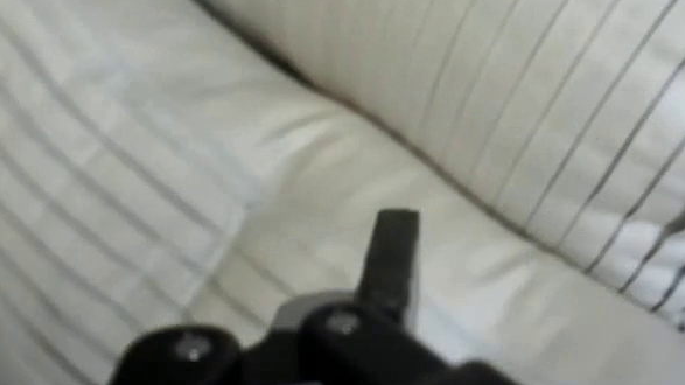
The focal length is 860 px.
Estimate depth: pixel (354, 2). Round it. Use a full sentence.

The camera depth at pixel (354, 2) is 30 centimetres.

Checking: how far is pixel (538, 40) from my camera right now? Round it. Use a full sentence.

The distance from the camera to pixel (538, 40) is 25 centimetres.

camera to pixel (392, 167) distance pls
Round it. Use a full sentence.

The distance between the lens and pixel (392, 167) is 30 centimetres.

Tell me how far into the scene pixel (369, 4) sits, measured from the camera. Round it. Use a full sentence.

The camera sees pixel (369, 4) at a depth of 29 centimetres.

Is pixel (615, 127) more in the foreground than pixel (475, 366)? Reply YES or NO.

NO

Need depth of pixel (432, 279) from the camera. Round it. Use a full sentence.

Seen from the camera, pixel (432, 279) lies at a depth of 28 centimetres.

